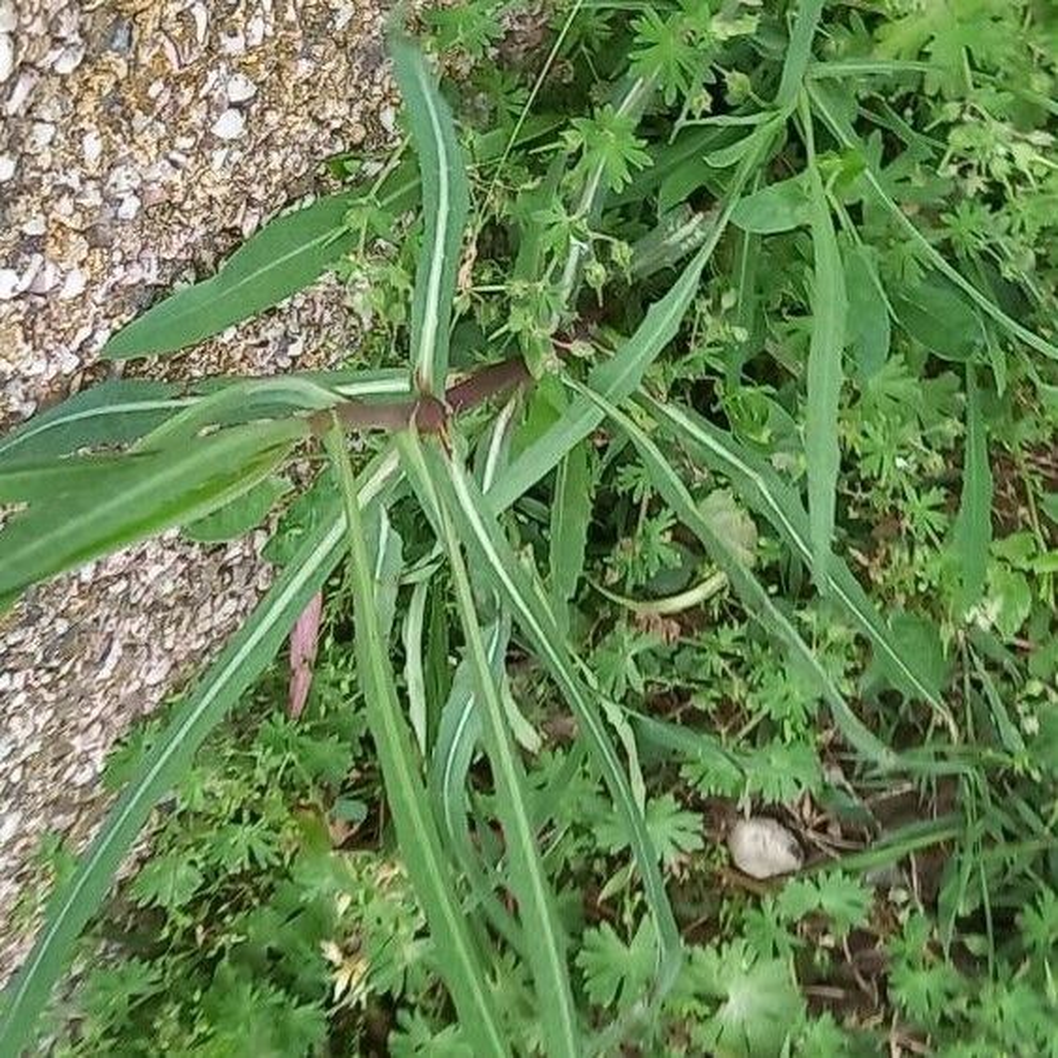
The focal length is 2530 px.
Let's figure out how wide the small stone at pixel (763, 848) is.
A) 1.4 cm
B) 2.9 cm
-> A) 1.4 cm
